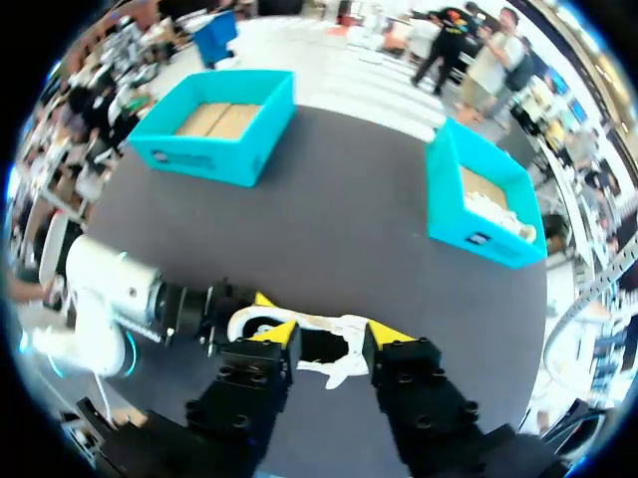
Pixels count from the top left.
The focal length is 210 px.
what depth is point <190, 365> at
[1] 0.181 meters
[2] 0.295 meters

2

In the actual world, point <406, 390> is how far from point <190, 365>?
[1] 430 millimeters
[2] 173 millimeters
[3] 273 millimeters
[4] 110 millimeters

1

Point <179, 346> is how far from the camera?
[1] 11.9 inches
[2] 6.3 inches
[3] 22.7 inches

1

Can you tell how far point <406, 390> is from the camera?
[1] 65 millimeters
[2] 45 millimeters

1

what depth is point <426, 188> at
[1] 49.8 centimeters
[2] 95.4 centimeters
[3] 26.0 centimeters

1

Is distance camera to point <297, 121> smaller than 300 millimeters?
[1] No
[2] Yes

1

